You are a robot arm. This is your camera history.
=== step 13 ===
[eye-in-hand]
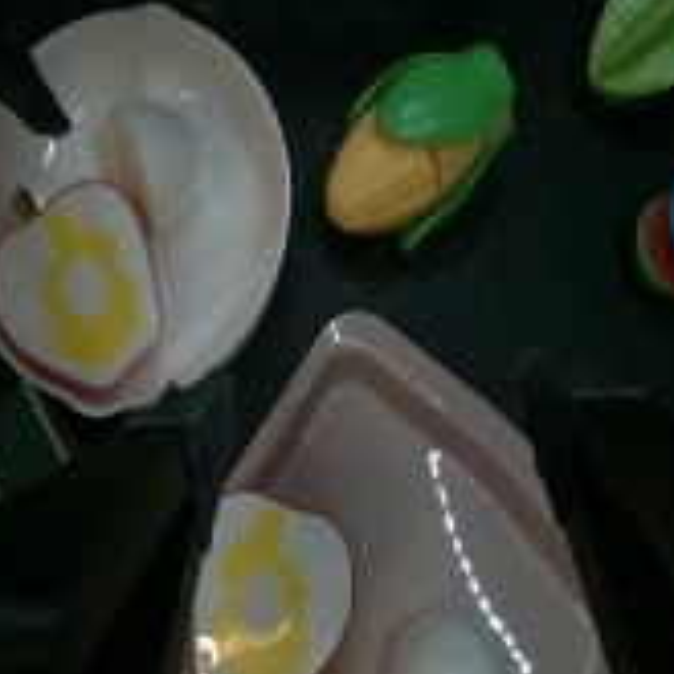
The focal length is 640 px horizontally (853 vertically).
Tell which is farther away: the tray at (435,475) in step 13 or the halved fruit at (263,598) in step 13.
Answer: The tray.
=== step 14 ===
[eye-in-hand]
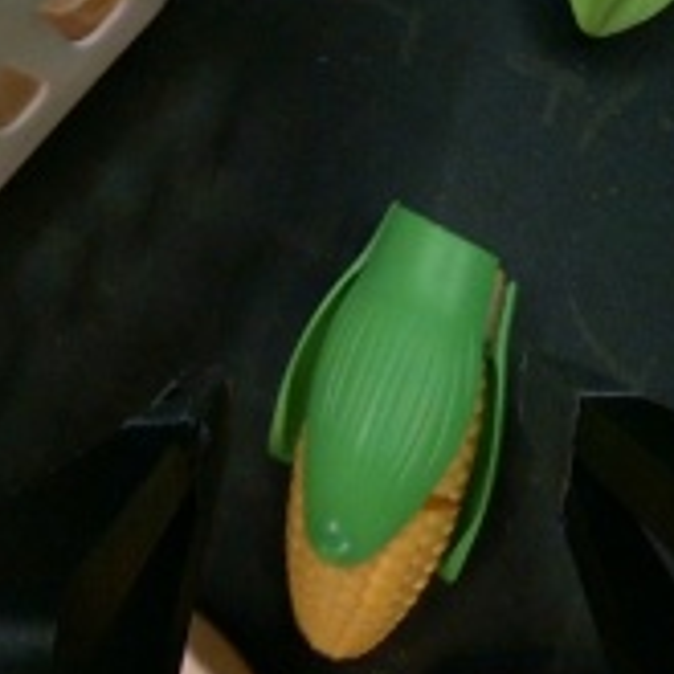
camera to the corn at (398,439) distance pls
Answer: Around 135 mm.
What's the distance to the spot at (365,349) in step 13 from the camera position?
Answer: Around 249 mm.
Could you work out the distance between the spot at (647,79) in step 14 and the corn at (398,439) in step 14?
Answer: Around 100 mm.
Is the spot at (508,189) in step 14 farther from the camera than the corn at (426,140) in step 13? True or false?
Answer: False.
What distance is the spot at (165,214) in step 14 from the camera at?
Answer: Around 187 mm.
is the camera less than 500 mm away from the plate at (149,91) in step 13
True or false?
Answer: True.
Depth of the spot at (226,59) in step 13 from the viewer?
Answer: Around 249 mm.
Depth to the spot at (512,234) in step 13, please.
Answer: Around 276 mm.
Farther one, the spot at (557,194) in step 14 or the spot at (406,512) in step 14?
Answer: The spot at (557,194) in step 14.
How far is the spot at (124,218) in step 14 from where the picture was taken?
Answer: Around 189 mm.
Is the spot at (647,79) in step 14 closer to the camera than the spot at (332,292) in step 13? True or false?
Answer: True.
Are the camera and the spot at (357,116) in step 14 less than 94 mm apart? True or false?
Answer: False.
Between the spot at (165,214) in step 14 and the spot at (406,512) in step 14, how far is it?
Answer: Around 98 mm.
